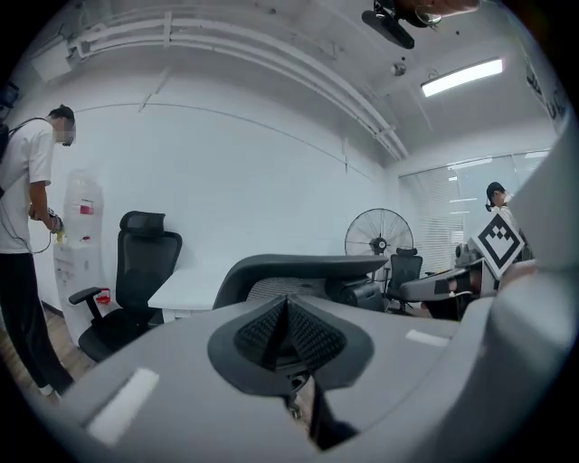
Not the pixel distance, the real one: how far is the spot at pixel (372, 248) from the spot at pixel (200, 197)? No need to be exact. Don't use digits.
One hundred seventy-two centimetres.
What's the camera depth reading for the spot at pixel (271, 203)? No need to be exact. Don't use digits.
One hundred twenty centimetres.
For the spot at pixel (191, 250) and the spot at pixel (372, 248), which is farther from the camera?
The spot at pixel (372, 248).
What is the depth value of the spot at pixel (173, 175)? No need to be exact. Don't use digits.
Eighty centimetres.
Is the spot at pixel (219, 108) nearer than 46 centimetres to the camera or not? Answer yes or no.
No.
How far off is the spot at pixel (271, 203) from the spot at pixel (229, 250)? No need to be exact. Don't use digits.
Fifty-four centimetres.
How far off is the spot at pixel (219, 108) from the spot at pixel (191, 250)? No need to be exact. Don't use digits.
One hundred twenty-eight centimetres.
